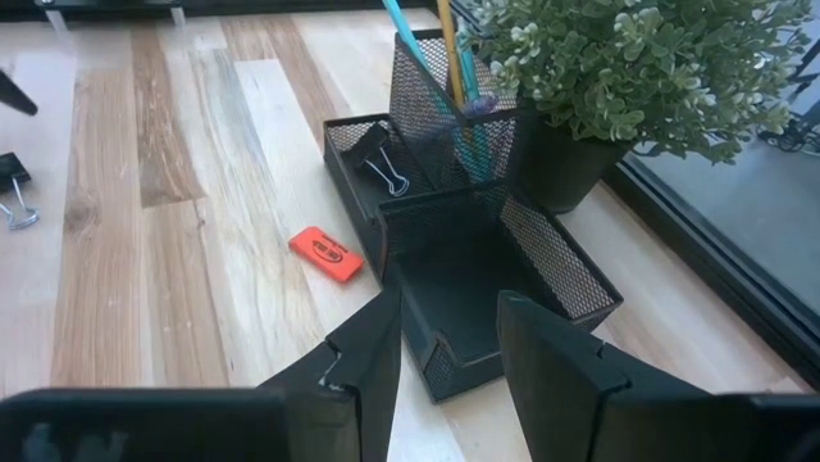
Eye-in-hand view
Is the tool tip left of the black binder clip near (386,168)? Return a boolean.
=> false
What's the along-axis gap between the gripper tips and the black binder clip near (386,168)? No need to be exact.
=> 22 centimeters
